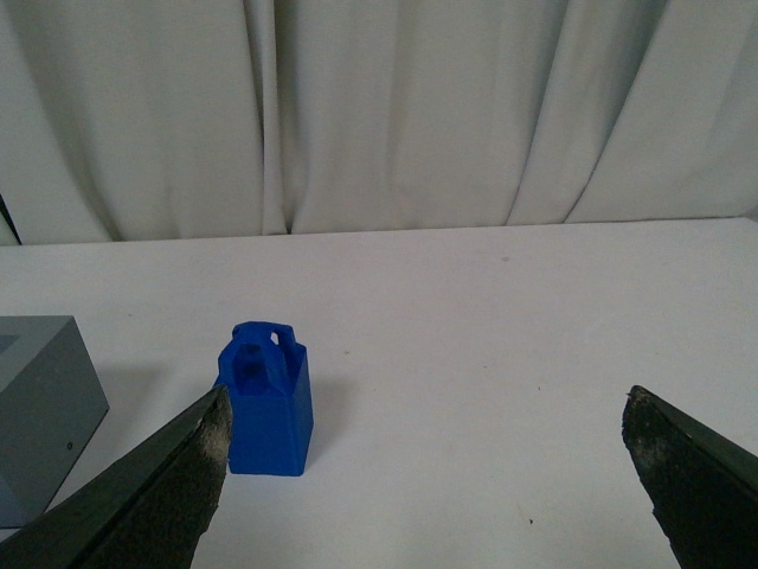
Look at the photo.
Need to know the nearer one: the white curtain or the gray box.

gray box

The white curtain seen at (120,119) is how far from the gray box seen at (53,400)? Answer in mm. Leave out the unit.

343

